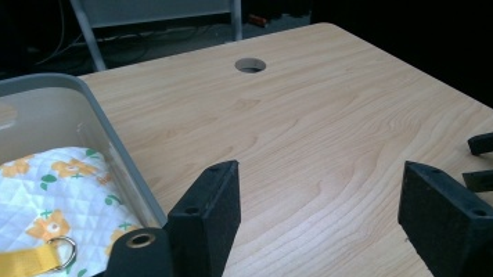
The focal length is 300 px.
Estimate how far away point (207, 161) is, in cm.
32.3
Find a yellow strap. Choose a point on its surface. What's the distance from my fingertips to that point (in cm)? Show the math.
Where the fingertips would meet: at (318, 186), depth ≈ 11.4 cm
Yellow strap: at (25, 263), depth ≈ 20.3 cm
Forward = object depth − fingertip depth = 20.3 − 11.4 = 8.9 cm
Right of the fingertips ≈ -19.1 cm
Down from the fingertips ≈ 5.9 cm
Total distance = √(forward² + right² + down²) = √(8.9² + (-19.1)² + 5.9²) = 21.9 cm
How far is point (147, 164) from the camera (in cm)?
31.3
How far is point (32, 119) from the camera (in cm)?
26.3
